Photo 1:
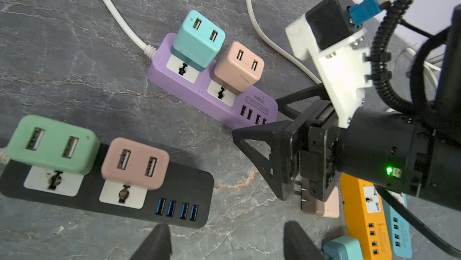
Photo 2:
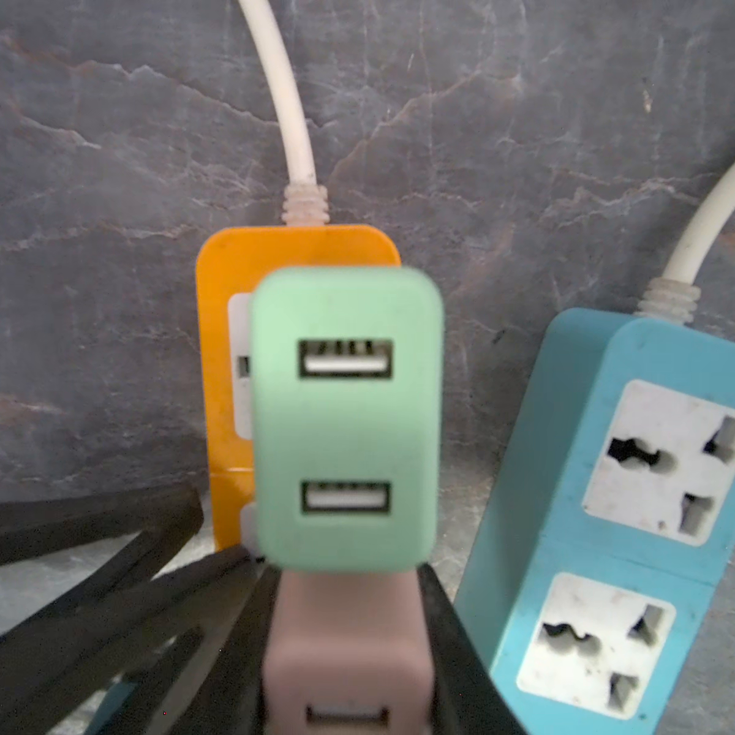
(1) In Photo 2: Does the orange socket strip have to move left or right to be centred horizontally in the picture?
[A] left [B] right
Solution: [B]
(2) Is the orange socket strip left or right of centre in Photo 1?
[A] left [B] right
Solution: [B]
